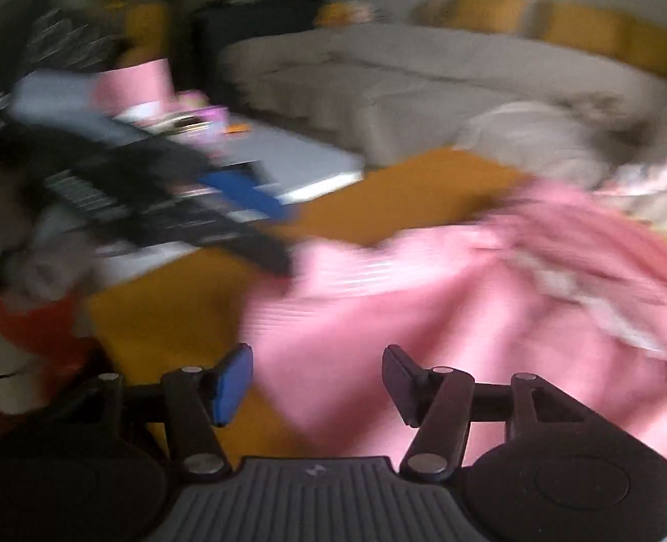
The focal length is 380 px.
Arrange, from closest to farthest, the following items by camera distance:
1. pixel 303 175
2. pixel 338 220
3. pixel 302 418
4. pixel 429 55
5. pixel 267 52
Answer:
1. pixel 302 418
2. pixel 338 220
3. pixel 303 175
4. pixel 429 55
5. pixel 267 52

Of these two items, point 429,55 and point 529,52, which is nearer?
point 529,52

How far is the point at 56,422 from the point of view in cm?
5.8

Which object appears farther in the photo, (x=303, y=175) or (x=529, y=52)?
(x=529, y=52)

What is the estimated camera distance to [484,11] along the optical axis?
1.482 meters

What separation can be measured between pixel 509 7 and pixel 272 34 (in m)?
1.585

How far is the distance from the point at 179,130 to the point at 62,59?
1.883 ft

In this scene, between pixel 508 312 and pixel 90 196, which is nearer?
pixel 90 196

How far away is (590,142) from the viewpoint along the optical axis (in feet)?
3.028

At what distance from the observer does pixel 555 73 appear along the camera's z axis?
1264 millimetres

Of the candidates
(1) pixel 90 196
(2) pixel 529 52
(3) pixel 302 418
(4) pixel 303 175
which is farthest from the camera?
(2) pixel 529 52

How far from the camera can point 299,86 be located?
1.703 metres

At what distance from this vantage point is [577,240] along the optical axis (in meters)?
0.266

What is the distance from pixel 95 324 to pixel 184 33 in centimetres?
286.9

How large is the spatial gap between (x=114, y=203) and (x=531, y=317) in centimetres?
25.2

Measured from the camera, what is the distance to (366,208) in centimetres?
39.5

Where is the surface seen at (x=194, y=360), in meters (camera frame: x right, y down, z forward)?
(-0.089, 0.058, 0.230)

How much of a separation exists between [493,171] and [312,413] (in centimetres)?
43.2

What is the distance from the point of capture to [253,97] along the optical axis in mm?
2062

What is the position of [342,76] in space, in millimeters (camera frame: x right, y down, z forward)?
(50, -955, 1709)

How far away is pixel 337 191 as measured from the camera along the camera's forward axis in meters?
0.429

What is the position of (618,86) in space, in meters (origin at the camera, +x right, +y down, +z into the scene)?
(1.130, -0.711, 1.053)

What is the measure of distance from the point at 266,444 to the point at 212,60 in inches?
99.54
